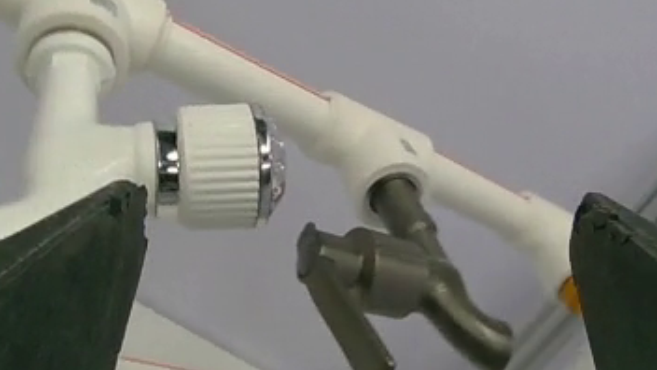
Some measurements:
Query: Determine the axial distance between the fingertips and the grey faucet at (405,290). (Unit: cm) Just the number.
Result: 3.1
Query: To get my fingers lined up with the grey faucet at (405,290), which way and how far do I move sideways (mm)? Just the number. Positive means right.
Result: 16
